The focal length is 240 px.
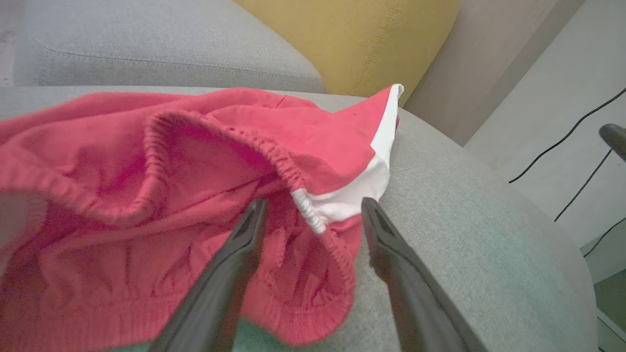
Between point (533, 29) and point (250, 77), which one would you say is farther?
point (533, 29)

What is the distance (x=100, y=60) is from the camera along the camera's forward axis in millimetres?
325

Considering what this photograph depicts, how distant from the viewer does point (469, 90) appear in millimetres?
676

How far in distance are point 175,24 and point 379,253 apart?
54.8 cm

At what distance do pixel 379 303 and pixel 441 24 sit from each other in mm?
788

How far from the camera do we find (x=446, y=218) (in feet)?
0.814

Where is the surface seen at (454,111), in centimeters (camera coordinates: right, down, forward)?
(42.8, -23.1, 71.7)

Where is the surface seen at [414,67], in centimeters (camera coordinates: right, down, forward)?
(29.7, -35.1, 69.2)

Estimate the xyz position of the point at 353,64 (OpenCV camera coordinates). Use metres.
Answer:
(0.102, -0.308, 0.598)

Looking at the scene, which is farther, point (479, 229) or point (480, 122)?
point (480, 122)

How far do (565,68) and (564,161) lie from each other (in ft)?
0.940

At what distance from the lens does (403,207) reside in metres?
0.229

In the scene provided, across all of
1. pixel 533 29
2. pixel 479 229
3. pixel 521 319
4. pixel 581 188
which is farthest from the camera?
pixel 581 188

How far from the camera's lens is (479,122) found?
2.749ft

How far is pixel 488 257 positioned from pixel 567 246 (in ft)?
0.761

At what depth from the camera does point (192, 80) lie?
41.2 cm

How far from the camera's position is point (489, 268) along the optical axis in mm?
216

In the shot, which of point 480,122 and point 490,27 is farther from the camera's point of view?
point 480,122

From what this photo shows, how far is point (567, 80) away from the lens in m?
0.687

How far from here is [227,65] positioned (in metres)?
0.447

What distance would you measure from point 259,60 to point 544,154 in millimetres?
928

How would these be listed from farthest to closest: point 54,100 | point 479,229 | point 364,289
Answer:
point 479,229
point 54,100
point 364,289

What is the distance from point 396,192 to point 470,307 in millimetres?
114
